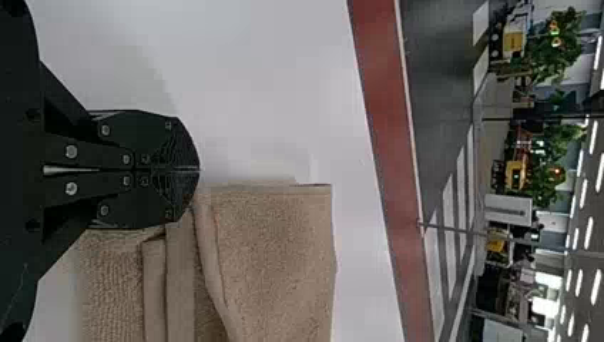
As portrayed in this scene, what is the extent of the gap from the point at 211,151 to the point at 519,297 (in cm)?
1030.1

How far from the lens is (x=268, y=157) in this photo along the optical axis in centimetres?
29.2

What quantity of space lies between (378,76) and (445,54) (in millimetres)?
2251

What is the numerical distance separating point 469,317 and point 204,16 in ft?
29.942

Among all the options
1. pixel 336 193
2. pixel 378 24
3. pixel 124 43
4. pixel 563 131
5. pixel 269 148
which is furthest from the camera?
pixel 563 131

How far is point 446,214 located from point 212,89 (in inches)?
199.61

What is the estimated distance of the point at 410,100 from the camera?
3.078m

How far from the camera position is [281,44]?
29.1cm

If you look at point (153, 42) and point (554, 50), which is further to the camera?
point (554, 50)

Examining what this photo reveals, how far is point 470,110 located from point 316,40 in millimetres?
6524

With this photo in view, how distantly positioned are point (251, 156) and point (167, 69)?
9.9 centimetres

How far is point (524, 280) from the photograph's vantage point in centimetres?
824.7

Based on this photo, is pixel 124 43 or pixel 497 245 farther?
pixel 497 245

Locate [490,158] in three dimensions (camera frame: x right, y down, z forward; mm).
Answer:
(4952, -286, 8051)

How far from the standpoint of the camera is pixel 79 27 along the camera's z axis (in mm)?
163

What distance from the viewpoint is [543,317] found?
8.062 meters

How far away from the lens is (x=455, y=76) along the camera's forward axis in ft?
15.167

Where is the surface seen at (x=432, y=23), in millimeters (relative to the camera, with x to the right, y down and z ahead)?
(1487, -1674, 3502)

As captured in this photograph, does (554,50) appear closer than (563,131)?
Yes

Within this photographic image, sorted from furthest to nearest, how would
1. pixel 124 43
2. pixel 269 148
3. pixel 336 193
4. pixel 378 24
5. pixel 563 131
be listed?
1. pixel 563 131
2. pixel 378 24
3. pixel 336 193
4. pixel 269 148
5. pixel 124 43

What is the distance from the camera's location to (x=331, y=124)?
0.372m

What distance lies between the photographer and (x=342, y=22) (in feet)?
1.225

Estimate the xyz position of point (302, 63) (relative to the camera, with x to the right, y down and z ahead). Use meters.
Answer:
(0.000, -0.110, 0.319)
